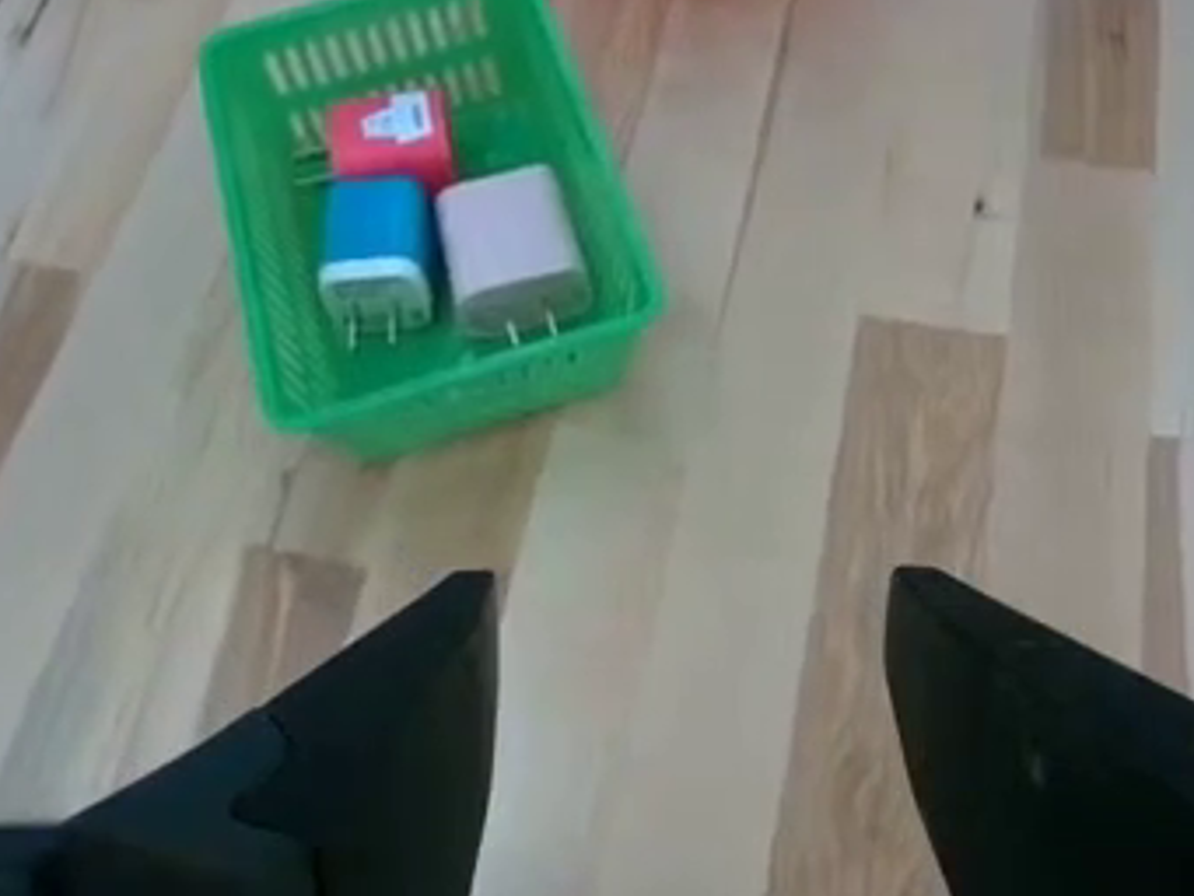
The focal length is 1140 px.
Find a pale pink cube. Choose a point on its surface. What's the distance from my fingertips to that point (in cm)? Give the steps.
Where the fingertips would meet: pixel (705, 622), depth ≈ 11.0 cm
Pale pink cube: pixel (512, 246), depth ≈ 35.6 cm
Forward = object depth − fingertip depth = 35.6 − 11.0 = 24.6 cm
Right of the fingertips ≈ -3.8 cm
Down from the fingertips ≈ -7.5 cm
Straight-line distance = √(forward² + right² + down²) = √(24.6² + (-3.8)² + (-7.5)²) = 26.0 cm
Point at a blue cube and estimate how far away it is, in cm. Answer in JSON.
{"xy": [376, 246], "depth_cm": 35.6}
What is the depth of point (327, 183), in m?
0.41
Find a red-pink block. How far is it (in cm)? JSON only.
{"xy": [390, 134], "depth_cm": 37.6}
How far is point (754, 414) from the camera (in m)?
0.36
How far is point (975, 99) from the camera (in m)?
0.41
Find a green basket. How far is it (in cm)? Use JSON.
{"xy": [260, 78], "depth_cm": 38.3}
